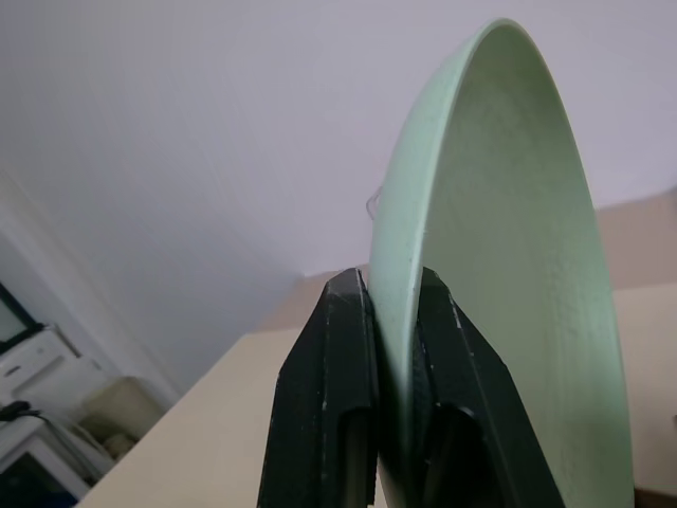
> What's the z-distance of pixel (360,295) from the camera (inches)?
2.9 in
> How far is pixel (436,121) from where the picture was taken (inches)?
2.9 in
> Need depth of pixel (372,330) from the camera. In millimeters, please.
67 mm
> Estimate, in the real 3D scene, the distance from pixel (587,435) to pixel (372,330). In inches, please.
6.4 in
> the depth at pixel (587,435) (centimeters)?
17.5 cm
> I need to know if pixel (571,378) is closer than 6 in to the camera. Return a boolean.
False
